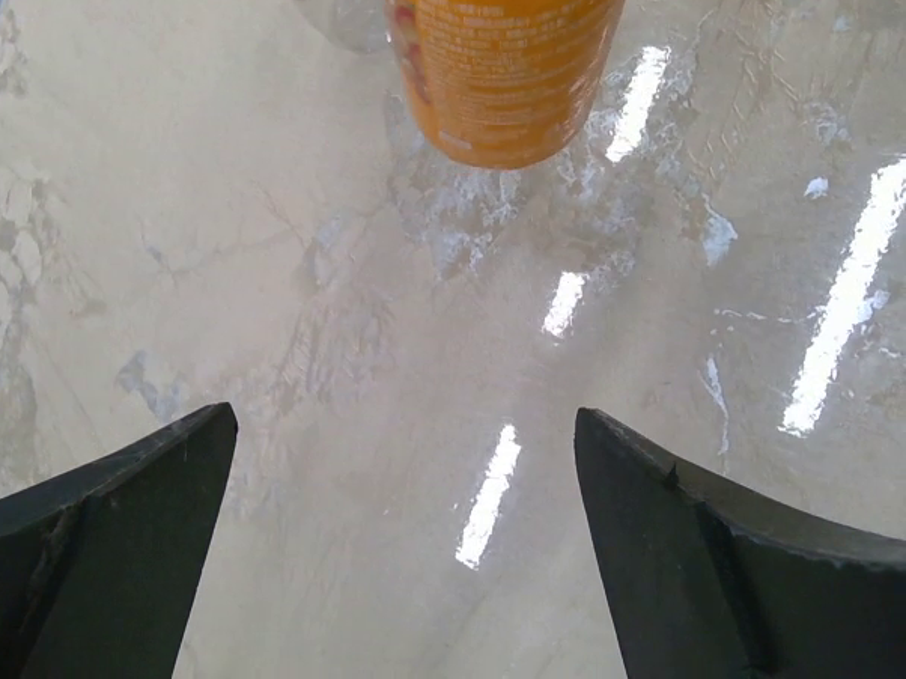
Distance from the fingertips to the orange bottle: 3.7 inches.
